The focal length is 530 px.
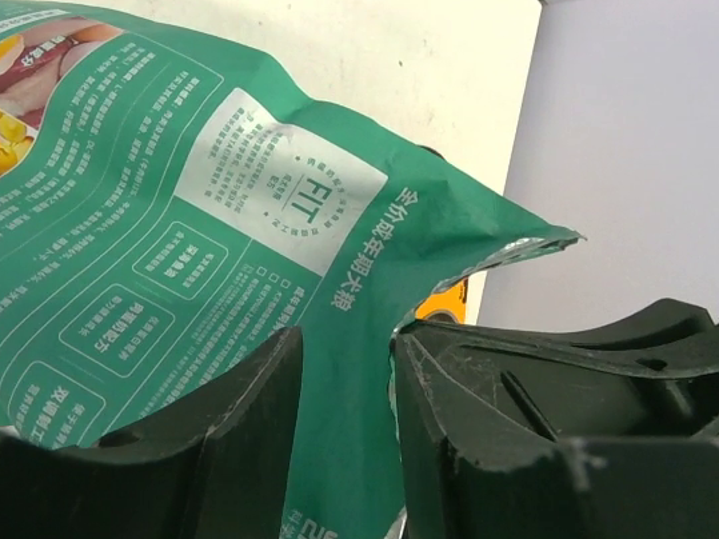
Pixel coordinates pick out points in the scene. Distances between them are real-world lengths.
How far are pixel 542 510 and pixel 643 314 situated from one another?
0.197 meters

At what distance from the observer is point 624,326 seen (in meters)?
0.194

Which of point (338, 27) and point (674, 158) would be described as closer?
point (338, 27)

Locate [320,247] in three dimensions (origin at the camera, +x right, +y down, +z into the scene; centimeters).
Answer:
(-1.4, -0.8, 18.9)

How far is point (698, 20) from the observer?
28.47 inches

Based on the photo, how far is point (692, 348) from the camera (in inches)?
6.53

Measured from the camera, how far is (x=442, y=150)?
0.710 meters

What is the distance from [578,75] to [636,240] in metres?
0.280

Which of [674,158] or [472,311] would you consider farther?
[472,311]

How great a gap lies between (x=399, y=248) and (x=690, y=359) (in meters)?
0.099

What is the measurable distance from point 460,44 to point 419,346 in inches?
26.03

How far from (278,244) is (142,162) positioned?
60mm

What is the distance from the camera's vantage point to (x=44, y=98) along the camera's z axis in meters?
0.203

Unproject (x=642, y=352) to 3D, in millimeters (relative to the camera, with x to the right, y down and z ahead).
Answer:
(92, 27, 168)

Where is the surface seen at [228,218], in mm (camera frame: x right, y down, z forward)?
(-48, -19, 194)

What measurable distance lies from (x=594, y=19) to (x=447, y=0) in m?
0.304

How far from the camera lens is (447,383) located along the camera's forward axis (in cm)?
10.1

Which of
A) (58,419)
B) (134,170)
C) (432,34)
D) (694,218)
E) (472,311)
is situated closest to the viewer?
(58,419)

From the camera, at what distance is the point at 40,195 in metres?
0.194

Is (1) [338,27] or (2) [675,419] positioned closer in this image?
(2) [675,419]

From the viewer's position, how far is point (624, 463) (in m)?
0.032

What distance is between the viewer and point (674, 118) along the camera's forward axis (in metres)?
0.736

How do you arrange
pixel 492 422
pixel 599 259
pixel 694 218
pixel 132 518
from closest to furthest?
pixel 132 518
pixel 492 422
pixel 694 218
pixel 599 259
